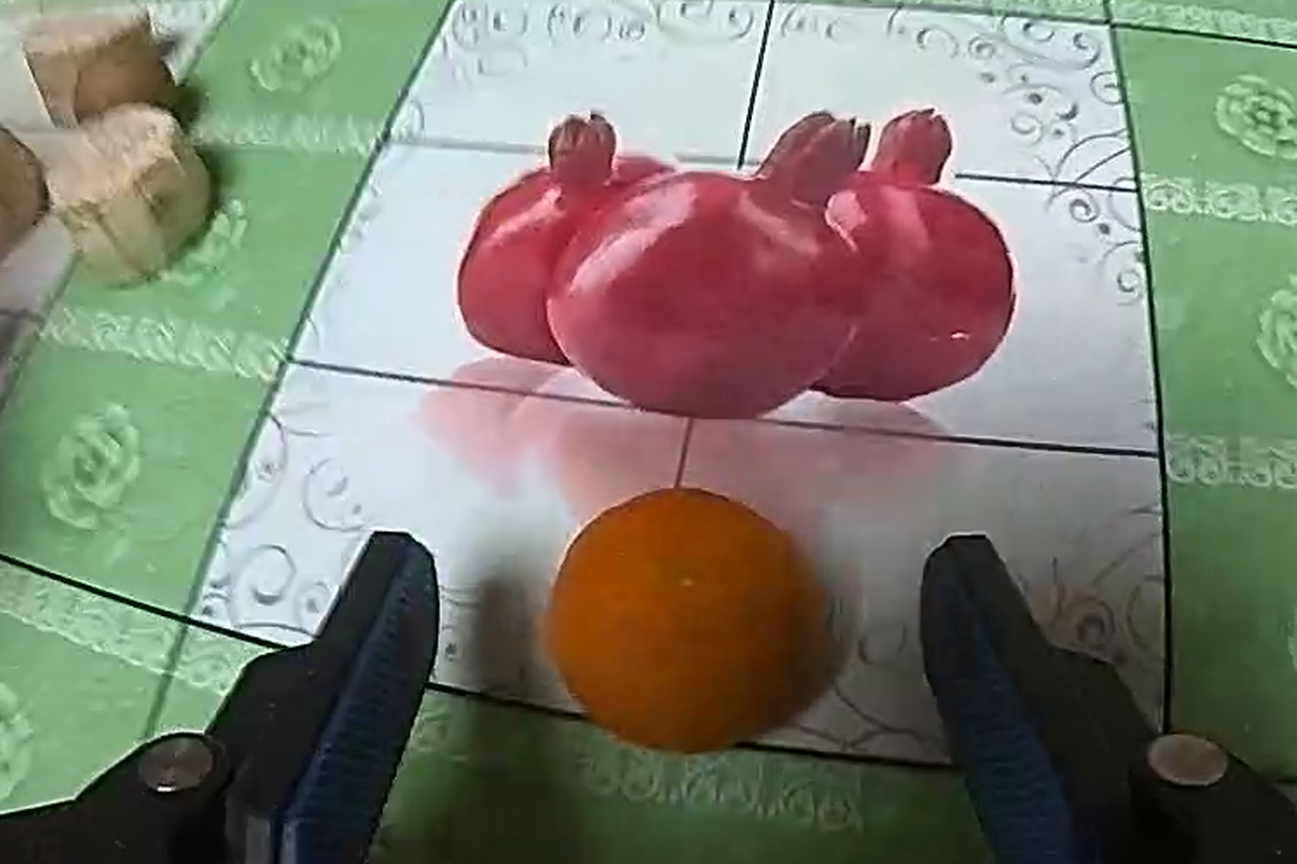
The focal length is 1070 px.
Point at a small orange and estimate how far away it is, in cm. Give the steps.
Position in the image: (690, 624)
Edges: (565, 682), (801, 560)
Apparent span = √((801 - 565)² + (682 - 560)²) = 266 px
Actual span ≈ 3.0 cm
Depth = focal length · actual span / apparent span = 1070 · 3.0 / 266 = 12.1 cm
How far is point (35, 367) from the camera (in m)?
0.171
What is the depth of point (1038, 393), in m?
0.147
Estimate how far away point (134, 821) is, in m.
0.067
